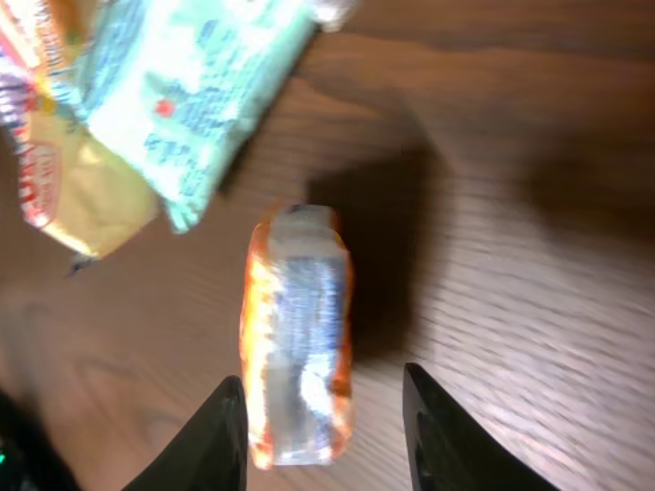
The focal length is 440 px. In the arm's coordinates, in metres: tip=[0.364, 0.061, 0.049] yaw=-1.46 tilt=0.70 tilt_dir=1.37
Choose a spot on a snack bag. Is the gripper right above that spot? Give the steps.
Snack bag: pixel (294, 347)
Going straight down, the gripper lands at: (434, 317)
Gap right in the picture ≈ -0.016 m
Gap up in the picture ≈ 0.005 m (measured parallel to the ground, though from here the point appears below the landing spot)
Picture right, in the arm's axes = (cos(yaw), sin(yaw)) = (cos(-1.46), sin(-1.46)) = (0.111, -0.994)
Picture up, in the arm's axes = (-sin(yaw), cos(yaw)) = (0.994, 0.111)
Move = gap right × picture right + gap up × picture up = -0.016 × (0.111, -0.994) + 0.005 × (0.994, 0.111) = (0.003, 0.016) m
New position = tip + move = (0.364, 0.061) + (0.003, 0.016) = (0.367, 0.077) m
Length of the move = √(0.003² + 0.016²) = 0.016 m
Lined up (within 0.02 m)? 0.016 < 0.02, so yes
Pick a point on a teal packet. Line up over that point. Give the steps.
Teal packet: pixel (184, 67)
Going straight down, the gripper lands at: (434, 317)
Gap right in the picture ≈ -0.081 m
Gap up in the picture ≈ 0.080 m
Picture right, in the arm's axes = (cos(yaw), sin(yaw)) = (cos(-1.46), sin(-1.46)) = (0.111, -0.994)
Picture up, in the arm's axes = (-sin(yaw), cos(yaw)) = (0.994, 0.111)
Move = gap right × picture right + gap up × picture up = -0.081 × (0.111, -0.994) + 0.080 × (0.994, 0.111) = (0.071, 0.089) m
New position = tip + move = (0.364, 0.061) + (0.071, 0.089) = (0.435, 0.150) m
Length of the move = √(0.071² + 0.089²) = 0.114 m
Lined up before the move (within 0.02 m)? 0.114 ≥ 0.02, so no
